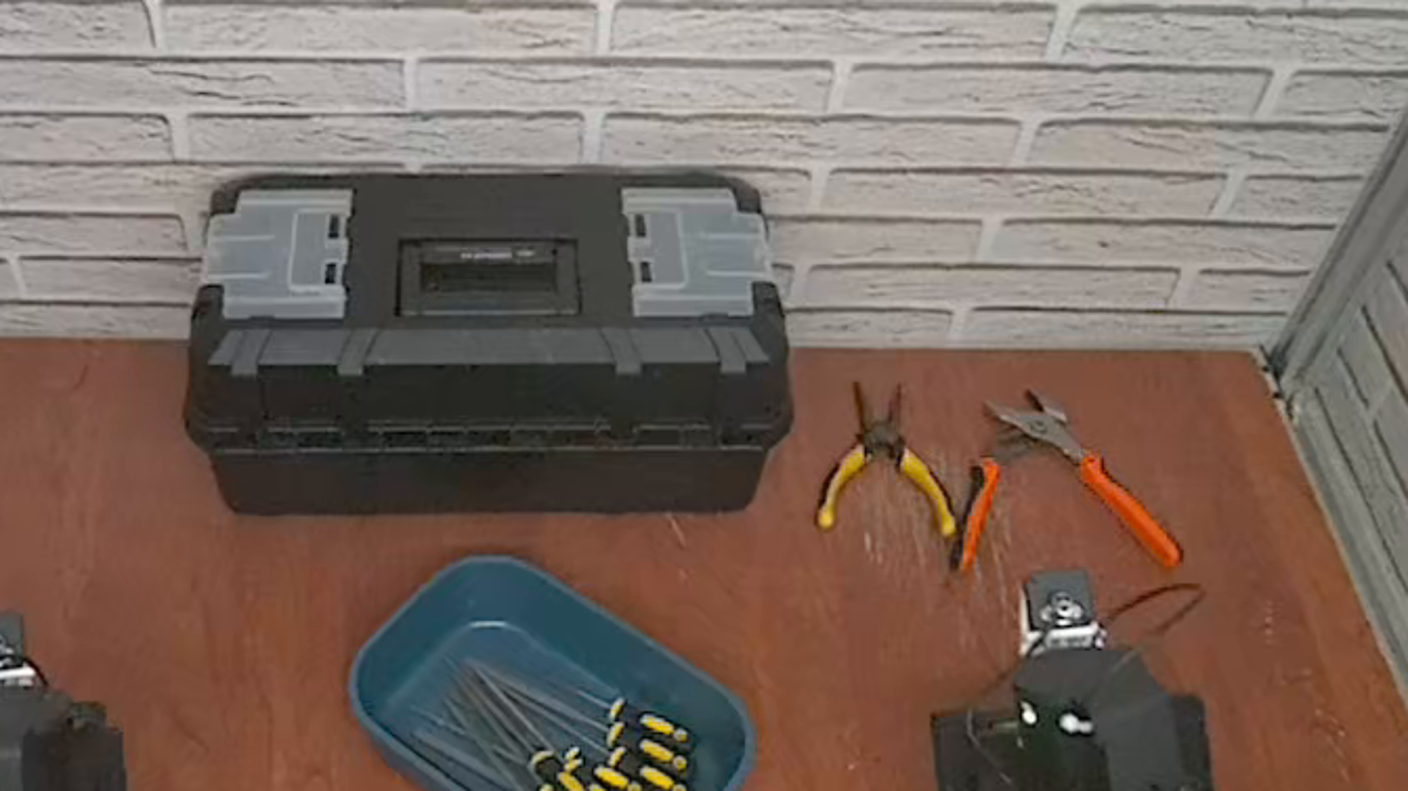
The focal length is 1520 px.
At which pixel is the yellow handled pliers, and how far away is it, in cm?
(886, 437), 118.0 cm
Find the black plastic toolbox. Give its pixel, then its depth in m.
(361, 345), 0.994 m
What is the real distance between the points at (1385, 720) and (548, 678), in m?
0.567
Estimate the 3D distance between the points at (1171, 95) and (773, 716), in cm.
53.4
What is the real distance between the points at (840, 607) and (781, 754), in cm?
12.9
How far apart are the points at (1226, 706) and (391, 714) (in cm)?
56.6
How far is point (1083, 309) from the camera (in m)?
1.251
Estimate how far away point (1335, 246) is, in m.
1.180
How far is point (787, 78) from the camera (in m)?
1.085
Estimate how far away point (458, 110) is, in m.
1.096
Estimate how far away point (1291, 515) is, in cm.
114.5
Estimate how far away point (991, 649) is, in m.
1.054
